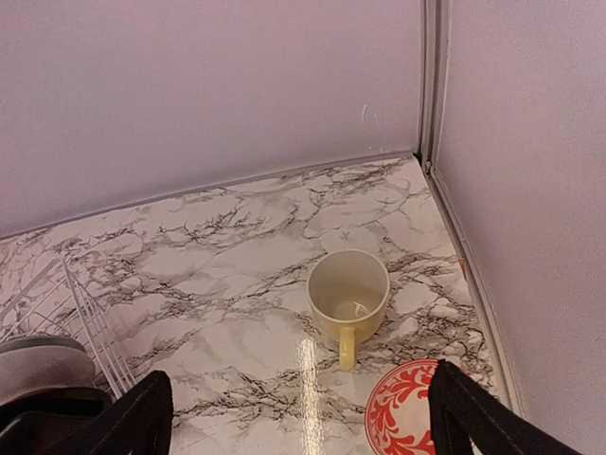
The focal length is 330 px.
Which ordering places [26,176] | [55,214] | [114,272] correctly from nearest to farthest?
[114,272]
[26,176]
[55,214]

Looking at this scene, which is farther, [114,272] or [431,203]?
[114,272]

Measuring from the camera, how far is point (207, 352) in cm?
39.0

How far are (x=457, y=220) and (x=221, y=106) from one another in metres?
0.42

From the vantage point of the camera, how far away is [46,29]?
338 millimetres

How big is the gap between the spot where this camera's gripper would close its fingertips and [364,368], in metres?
0.28

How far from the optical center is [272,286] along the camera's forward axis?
436mm

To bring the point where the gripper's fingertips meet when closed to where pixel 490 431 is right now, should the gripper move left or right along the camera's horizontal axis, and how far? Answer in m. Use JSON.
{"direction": "right", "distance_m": 0.044}

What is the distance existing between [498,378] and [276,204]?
1.352ft

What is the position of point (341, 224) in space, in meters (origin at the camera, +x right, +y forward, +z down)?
(0.069, 0.480, -0.002)

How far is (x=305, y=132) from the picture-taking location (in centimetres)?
53.5

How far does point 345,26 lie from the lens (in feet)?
1.30

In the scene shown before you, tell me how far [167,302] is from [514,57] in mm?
537

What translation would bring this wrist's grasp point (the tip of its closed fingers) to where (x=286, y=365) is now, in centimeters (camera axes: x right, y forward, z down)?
(-1.1, 27.1, 11.4)

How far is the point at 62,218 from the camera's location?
65.1cm

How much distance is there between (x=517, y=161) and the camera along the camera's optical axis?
29.2 centimetres

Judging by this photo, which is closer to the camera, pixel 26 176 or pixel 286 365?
pixel 286 365

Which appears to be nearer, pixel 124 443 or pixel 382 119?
pixel 124 443

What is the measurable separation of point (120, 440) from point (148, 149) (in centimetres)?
55.9

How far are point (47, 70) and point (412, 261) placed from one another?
0.64 meters

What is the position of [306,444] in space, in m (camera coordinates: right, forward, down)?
(0.012, 0.300, 0.237)

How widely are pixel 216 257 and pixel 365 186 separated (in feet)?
0.86

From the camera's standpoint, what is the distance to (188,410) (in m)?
0.34

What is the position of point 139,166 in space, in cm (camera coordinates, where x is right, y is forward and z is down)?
(-29.4, 56.4, -11.2)

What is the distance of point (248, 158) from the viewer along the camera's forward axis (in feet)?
1.88

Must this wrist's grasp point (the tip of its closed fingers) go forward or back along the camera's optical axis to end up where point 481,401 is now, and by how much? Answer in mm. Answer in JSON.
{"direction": "back", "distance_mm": 28}

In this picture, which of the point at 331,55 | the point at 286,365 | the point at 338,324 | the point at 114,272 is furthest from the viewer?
the point at 114,272
